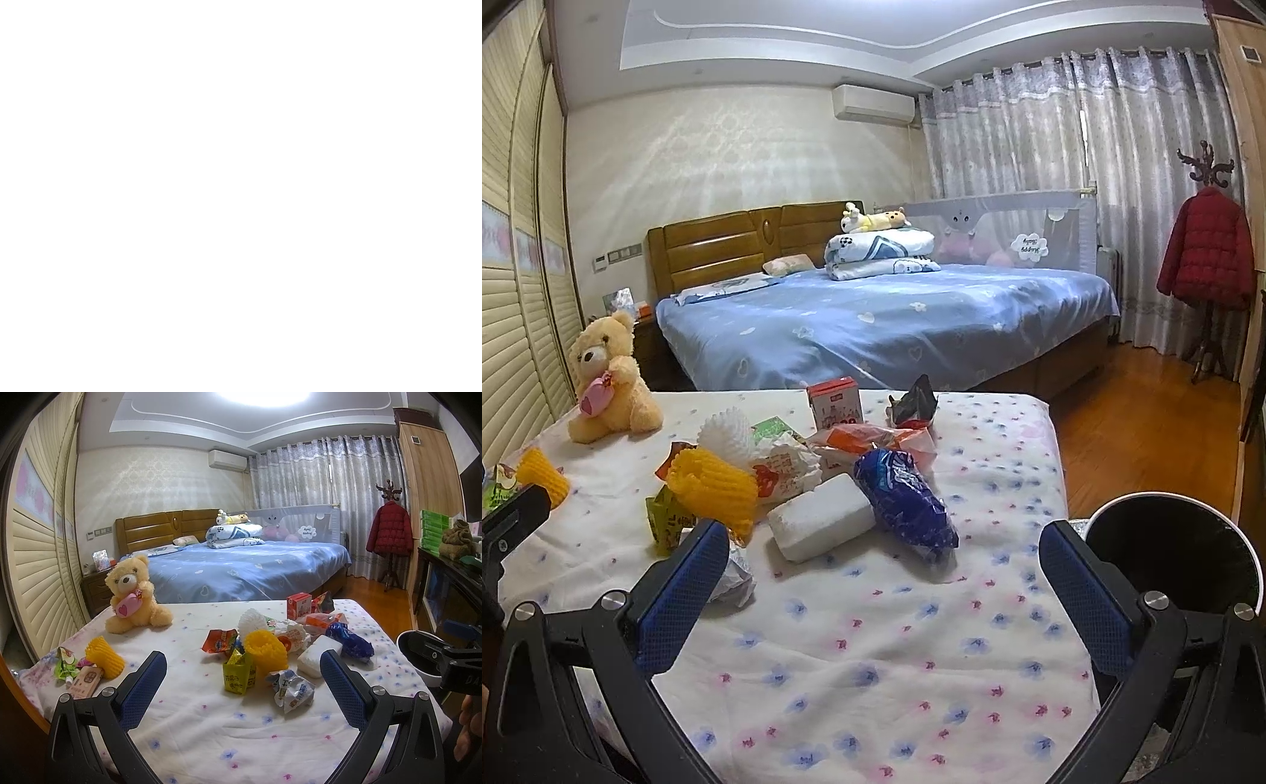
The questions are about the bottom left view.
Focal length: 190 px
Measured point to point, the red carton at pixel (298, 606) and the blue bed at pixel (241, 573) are 0.41 m apart.
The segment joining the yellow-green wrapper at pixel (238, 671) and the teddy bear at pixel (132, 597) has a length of 0.33 m.
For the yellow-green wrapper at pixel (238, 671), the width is 0.05 m.
